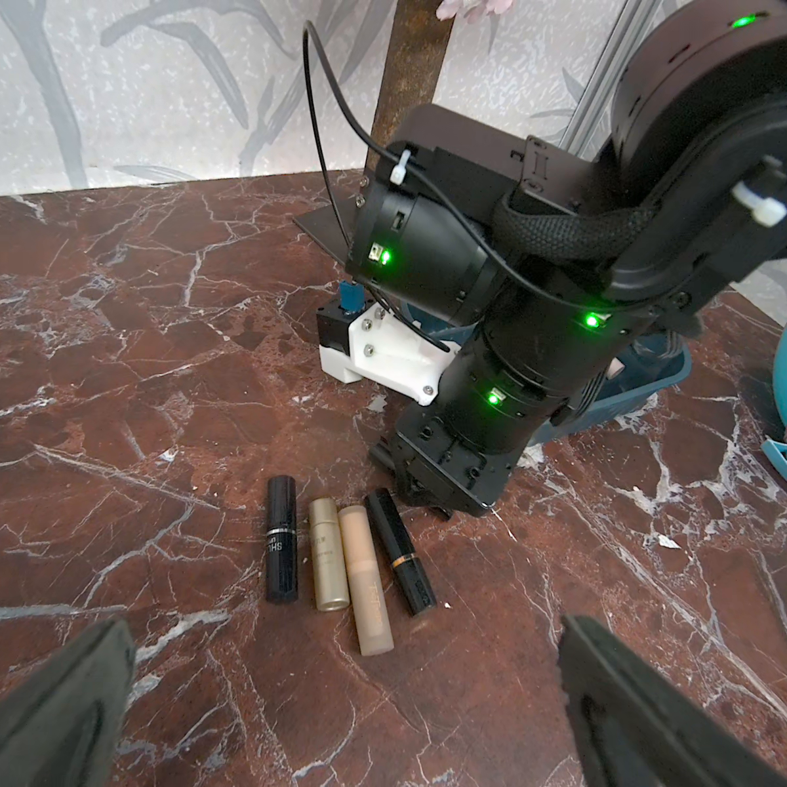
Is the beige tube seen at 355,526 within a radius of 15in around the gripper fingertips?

Yes

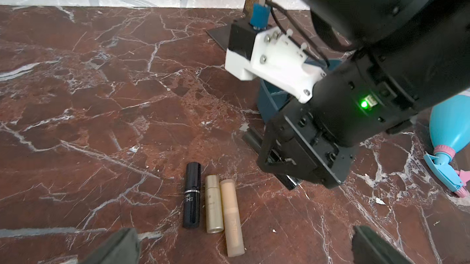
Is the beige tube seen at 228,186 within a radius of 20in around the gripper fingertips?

Yes

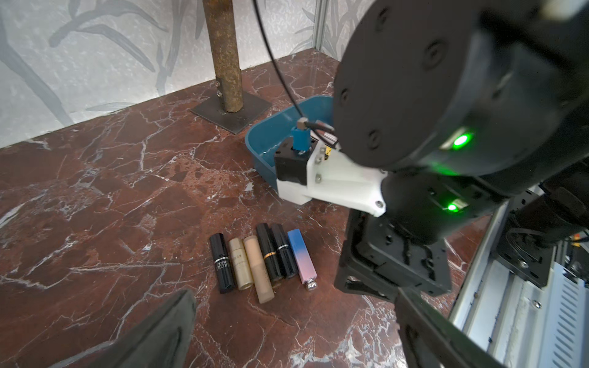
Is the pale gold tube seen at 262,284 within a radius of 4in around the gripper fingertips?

No

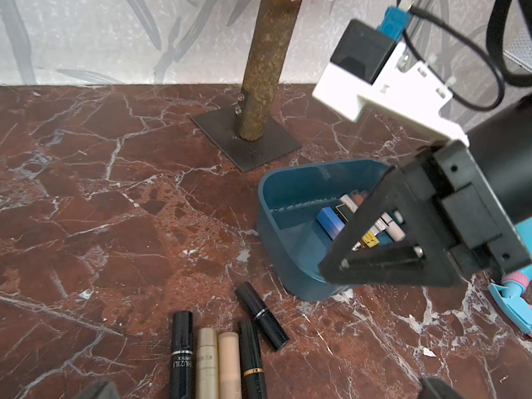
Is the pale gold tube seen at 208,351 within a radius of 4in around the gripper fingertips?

No

